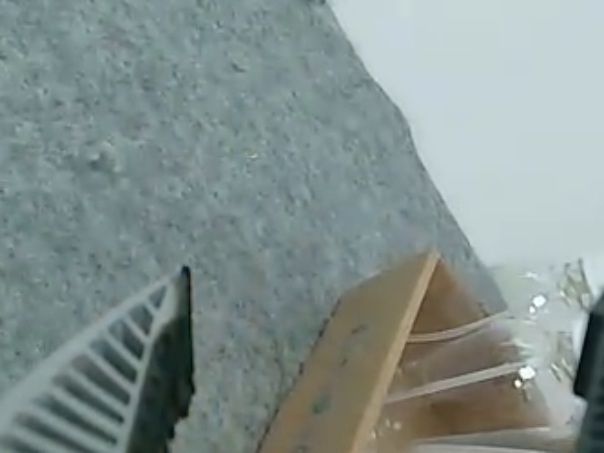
<question>which is deeper point [468, 64] or point [271, 341]
Answer in a sentence.</question>
<answer>For point [468, 64] versus point [271, 341], the deeper object is point [468, 64].</answer>
<question>In this picture, how far from the camera is point [171, 189]? Answer in a sentence.</question>
<answer>Point [171, 189] has a depth from the camera of 0.326m.</answer>
<question>For point [331, 363] and point [483, 238], whose distance to the camera is larger? Answer in a sentence.</question>
<answer>Of point [331, 363] and point [483, 238], the one farther from the camera is point [483, 238].</answer>
